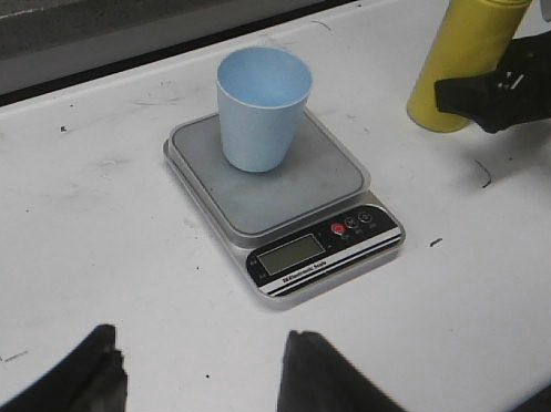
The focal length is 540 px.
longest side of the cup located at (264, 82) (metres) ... 0.100
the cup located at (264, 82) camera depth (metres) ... 0.457
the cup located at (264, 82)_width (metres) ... 0.066
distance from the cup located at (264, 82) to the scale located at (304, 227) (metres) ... 0.127
